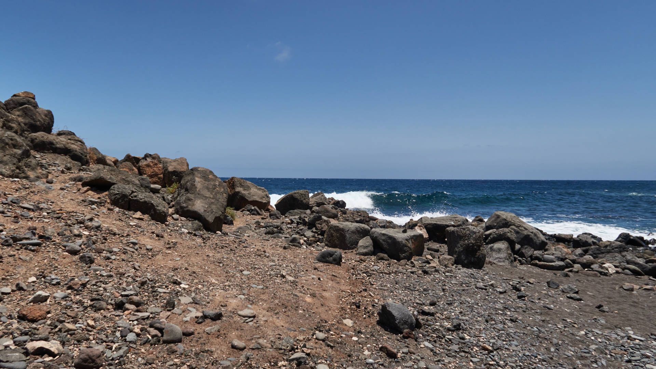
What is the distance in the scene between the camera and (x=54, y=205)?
22.5 feet

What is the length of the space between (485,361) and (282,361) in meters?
2.77

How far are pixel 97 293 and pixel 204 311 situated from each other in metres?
1.41

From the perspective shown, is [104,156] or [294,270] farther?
[104,156]

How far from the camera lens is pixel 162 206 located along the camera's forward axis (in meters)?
8.64

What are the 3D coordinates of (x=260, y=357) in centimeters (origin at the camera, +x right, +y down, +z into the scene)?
(-80, 205, 409)

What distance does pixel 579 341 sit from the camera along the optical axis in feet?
17.9

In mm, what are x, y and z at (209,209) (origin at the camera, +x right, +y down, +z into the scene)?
(-3246, 687, 9453)

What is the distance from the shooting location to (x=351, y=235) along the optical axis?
9.88m

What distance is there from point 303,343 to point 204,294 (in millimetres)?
1807

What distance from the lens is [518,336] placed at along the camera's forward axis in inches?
215

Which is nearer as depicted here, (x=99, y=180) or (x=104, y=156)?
(x=99, y=180)

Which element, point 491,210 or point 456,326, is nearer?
point 456,326

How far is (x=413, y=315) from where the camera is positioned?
566 cm

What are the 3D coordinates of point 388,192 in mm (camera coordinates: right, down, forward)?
(8862, 1230, 50812)

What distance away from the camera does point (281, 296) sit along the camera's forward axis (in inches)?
229

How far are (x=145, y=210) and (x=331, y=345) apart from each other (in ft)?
20.1

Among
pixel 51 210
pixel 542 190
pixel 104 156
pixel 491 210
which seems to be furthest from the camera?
pixel 542 190

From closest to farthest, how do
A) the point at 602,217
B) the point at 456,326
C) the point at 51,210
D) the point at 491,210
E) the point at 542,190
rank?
the point at 456,326 < the point at 51,210 < the point at 602,217 < the point at 491,210 < the point at 542,190

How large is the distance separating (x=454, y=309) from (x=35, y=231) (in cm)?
715

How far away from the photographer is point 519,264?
35.1ft

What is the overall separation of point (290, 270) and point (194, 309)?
2635 millimetres

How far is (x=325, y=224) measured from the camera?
1104 centimetres
